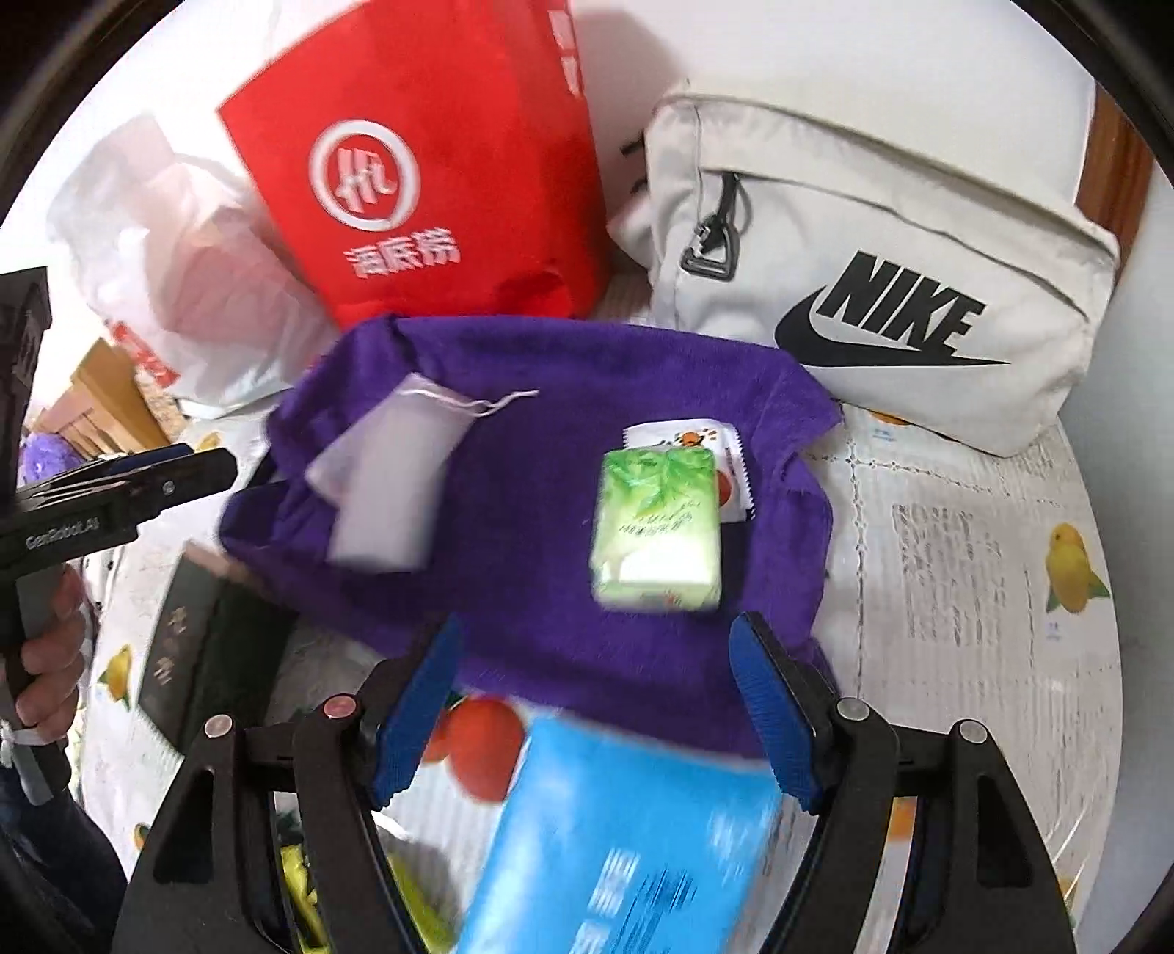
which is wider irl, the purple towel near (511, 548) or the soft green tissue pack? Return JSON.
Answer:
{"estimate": "purple towel"}
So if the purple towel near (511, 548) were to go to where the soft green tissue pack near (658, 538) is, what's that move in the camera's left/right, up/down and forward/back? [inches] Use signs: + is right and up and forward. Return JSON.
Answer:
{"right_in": 2.8, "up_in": 0.3, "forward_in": -1.4}
